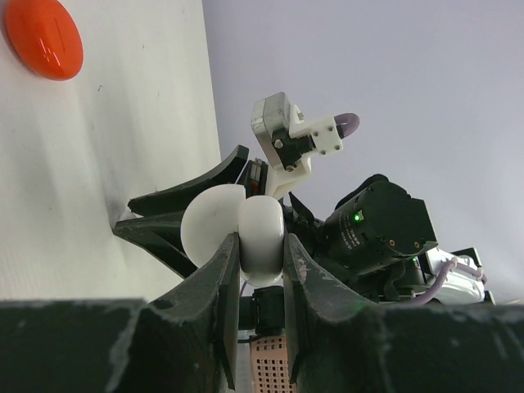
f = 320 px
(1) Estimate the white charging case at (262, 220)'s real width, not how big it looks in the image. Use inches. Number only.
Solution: 0.7
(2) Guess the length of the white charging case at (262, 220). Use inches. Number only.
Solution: 1.5
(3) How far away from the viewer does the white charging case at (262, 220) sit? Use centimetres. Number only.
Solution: 12.9
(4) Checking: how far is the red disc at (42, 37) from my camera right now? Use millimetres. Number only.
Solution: 177
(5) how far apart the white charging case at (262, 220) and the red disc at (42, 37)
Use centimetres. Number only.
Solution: 16.6
